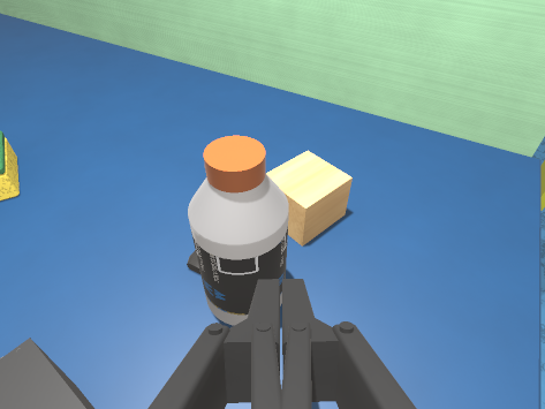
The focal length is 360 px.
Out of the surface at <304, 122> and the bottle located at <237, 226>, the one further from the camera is the surface at <304, 122>.
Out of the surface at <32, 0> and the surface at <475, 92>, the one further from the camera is the surface at <32, 0>.
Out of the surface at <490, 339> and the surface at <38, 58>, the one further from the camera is the surface at <38, 58>.
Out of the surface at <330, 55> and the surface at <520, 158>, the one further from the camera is the surface at <330, 55>.
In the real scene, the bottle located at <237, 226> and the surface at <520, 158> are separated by 0.351 m, point to point.
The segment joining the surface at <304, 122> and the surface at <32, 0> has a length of 0.713 m.
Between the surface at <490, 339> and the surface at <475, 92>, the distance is 0.335 m.
